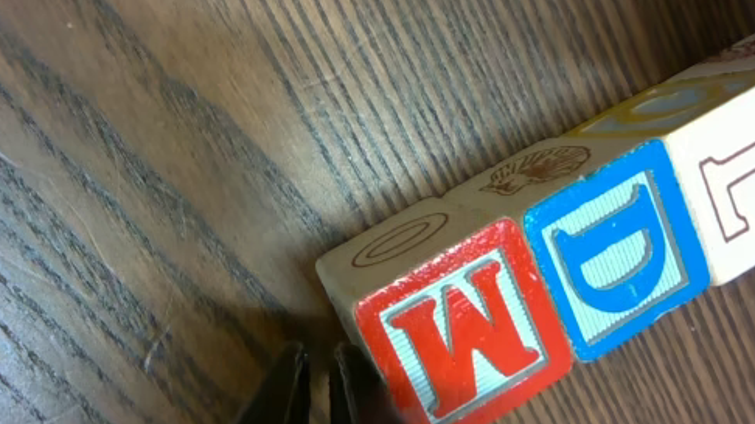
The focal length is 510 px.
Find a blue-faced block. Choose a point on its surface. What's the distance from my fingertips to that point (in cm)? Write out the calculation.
Where the fingertips would meet: at (316, 372), depth ≈ 9.5 cm
Blue-faced block: at (609, 229), depth ≈ 8.4 cm
Ahead = object depth - fingertip depth = 8.4 - 9.5 = -1.1 cm
Right of the fingertips ≈ 4.9 cm
Down from the fingertips ≈ -2.8 cm
Straight-line distance = √(ahead² + right² + down²) = √((-1.1)² + 4.9² + (-2.8)²) = 5.7 cm
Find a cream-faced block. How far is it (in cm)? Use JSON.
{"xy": [727, 120], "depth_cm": 8.6}
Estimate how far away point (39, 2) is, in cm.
9.1
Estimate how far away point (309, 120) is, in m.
0.102
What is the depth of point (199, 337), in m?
0.102
